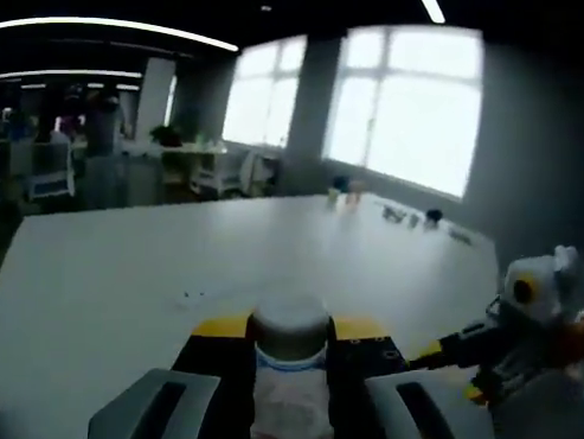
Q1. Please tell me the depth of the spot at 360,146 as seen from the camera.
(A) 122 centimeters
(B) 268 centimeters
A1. B

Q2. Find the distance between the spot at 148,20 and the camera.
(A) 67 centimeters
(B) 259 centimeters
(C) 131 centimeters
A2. B

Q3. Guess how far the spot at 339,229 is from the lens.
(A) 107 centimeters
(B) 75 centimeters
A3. A

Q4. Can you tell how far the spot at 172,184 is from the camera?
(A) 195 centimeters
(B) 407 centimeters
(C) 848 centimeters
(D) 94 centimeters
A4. B

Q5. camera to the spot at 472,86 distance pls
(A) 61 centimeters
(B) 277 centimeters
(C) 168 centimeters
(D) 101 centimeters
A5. C

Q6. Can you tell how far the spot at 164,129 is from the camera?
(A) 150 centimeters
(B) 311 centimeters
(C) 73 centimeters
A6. B

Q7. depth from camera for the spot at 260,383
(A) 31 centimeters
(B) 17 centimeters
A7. A

